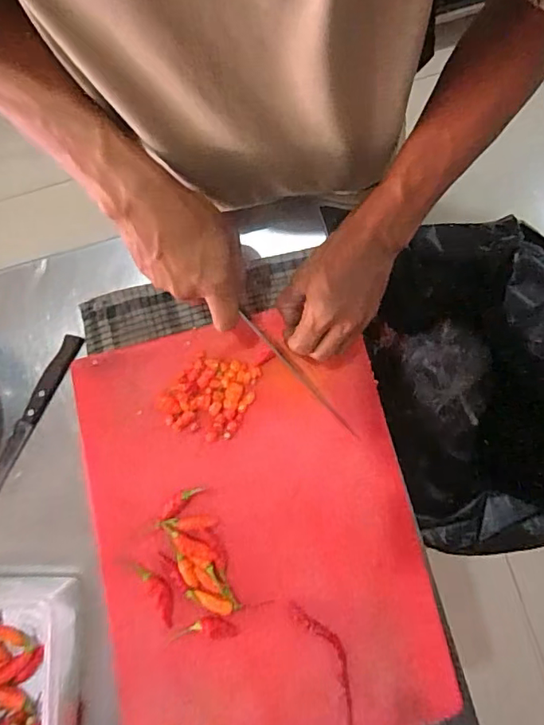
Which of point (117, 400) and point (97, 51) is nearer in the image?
point (97, 51)

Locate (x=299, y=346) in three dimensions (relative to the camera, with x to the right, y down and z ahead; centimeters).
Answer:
(2.6, -1.9, 47.8)

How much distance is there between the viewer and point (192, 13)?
24.2cm

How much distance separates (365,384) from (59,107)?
361 mm

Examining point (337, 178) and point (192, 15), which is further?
point (337, 178)

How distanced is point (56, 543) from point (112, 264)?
0.918 ft

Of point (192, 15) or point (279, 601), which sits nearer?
point (192, 15)

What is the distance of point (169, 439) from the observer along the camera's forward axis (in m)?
0.551

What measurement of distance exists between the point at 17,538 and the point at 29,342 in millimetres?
189

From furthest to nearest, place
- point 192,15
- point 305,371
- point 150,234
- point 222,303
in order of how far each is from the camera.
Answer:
1. point 305,371
2. point 222,303
3. point 150,234
4. point 192,15

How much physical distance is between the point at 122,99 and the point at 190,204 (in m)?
0.104

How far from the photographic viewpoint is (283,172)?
43.0 centimetres

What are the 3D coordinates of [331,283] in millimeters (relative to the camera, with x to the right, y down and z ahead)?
(52, -72, 442)

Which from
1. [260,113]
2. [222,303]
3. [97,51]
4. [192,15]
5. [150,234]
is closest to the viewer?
[192,15]

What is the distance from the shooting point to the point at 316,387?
1.733 ft

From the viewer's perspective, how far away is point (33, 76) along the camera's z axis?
1.162ft

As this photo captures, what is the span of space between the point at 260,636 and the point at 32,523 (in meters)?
0.252

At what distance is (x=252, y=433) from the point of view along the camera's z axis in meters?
0.542

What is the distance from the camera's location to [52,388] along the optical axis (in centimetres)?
56.7

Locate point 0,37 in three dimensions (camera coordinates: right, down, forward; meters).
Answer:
(-0.188, -0.225, 0.338)

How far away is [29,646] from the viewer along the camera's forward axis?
21.88 inches

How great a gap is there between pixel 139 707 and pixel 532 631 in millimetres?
1145

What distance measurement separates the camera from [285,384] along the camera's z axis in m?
0.533
